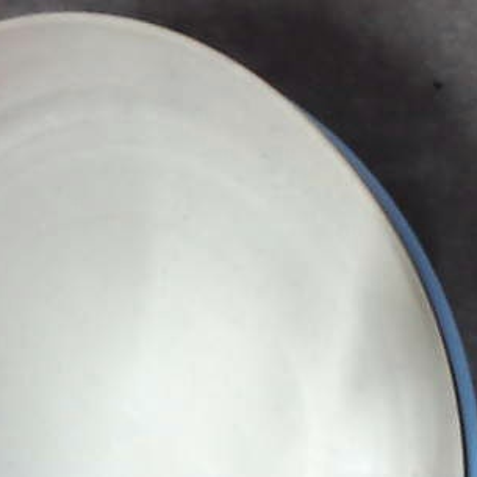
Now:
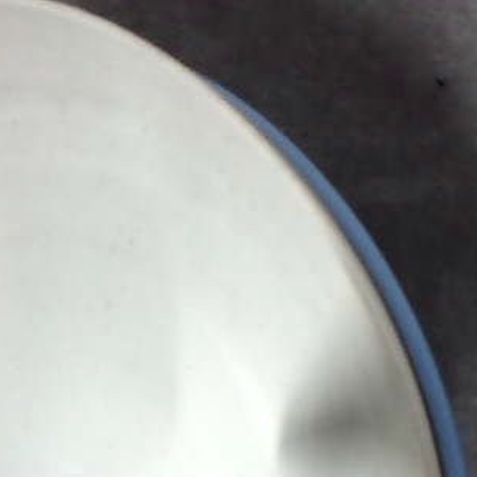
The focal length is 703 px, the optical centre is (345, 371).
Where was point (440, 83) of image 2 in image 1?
[437, 86]
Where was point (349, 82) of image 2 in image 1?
[362, 87]
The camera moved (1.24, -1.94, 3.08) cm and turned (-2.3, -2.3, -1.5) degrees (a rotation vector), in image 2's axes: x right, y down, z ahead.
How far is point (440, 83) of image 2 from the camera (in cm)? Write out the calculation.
In image 1: (437, 86)
Lens distortion: small
Corrected for the turn = (437, 86) rotated by (2.3, 2.3, 1.5) degrees = (476, 54)
Shift in x = 476 - 440 = 36 px
Pixels from centre = 476 - 345 = 131 px
Depth = (focal length × move right - pixels from centre × move ahead) / shift = (703 × 1.24 - 131 × 3.08) / 36 = (871.72 - 403.48) / 36 = 468.24 / 36 = 13.0 cm
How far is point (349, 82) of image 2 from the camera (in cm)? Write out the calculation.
In image 1: (362, 87)
Lens distortion: small
Corrected for the turn = (362, 87) rotated by (2.3, 2.3, 1.5) degrees = (399, 54)
Shift in x = 399 - 349 = 50 px
Pixels from centre = 399 - 345 = 54 px
Depth = (focal length × move right - pixels from centre × move ahead) / shift = (703 × 1.24 - 54 × 3.08) / 50 = (871.72 - 166.32) / 50 = 705.4 / 50 = 14.1 cm
